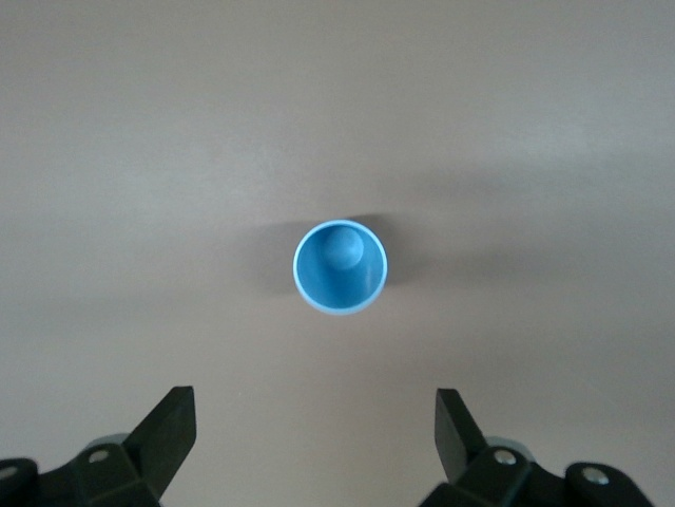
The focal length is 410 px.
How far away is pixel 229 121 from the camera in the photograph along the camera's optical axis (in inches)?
16.38

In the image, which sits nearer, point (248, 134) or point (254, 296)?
point (248, 134)

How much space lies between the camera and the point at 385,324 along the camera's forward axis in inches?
17.96

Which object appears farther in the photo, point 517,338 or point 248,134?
point 517,338

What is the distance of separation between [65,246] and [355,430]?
15.15 inches

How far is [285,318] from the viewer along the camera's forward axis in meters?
0.455

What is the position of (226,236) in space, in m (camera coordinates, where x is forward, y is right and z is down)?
(0.438, -0.123, -0.024)

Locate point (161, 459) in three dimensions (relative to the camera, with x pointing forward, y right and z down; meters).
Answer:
(0.123, -0.054, 0.061)

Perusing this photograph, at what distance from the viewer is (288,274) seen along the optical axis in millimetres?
446

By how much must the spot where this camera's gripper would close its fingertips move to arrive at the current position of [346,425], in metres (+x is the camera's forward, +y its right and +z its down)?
(0.315, 0.017, 0.134)

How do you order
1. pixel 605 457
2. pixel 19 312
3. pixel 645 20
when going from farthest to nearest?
pixel 605 457, pixel 19 312, pixel 645 20

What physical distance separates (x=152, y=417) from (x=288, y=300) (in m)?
0.326

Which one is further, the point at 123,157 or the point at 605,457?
the point at 605,457

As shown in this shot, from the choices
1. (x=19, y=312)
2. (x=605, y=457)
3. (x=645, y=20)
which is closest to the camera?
(x=645, y=20)

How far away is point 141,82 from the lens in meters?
0.409

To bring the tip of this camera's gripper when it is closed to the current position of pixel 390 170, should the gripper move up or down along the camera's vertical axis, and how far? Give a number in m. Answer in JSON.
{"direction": "up", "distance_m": 0.153}

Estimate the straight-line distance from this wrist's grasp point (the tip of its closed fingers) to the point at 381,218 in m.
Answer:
0.294

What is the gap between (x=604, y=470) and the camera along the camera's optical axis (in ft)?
0.313

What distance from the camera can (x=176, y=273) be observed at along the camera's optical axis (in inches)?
17.55

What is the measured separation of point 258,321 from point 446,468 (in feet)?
1.127

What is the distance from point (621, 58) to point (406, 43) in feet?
0.707

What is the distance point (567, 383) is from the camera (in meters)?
0.469

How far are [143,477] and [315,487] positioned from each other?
0.439 metres

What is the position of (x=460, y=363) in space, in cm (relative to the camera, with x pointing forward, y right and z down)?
(46.5, 13.6, 12.0)

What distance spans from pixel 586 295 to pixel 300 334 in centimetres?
32.1

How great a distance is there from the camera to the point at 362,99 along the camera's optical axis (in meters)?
0.412

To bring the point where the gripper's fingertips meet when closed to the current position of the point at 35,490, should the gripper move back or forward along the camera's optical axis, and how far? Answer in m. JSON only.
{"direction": "back", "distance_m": 0.066}
